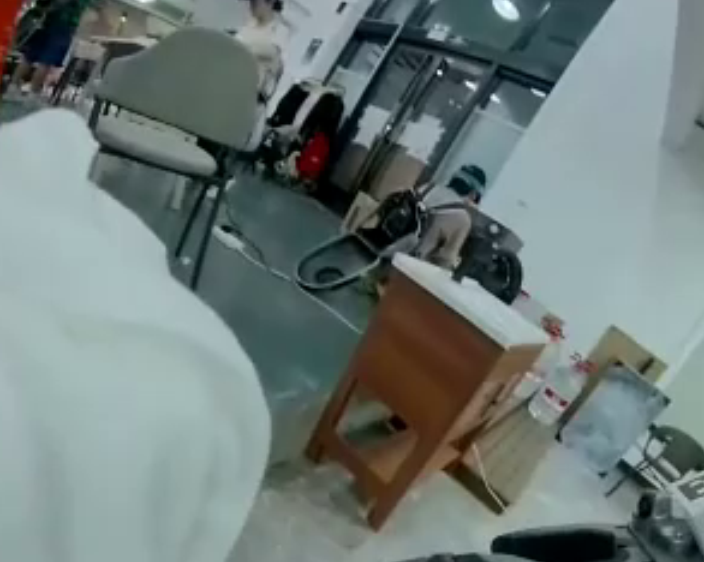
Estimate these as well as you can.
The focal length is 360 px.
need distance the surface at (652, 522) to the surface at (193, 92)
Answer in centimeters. 126.8cm
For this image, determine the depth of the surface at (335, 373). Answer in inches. 50.6in
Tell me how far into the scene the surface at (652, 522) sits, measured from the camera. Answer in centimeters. 14.9cm
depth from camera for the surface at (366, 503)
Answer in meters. 1.110m
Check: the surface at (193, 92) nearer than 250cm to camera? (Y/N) Y
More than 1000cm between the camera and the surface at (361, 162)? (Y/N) N
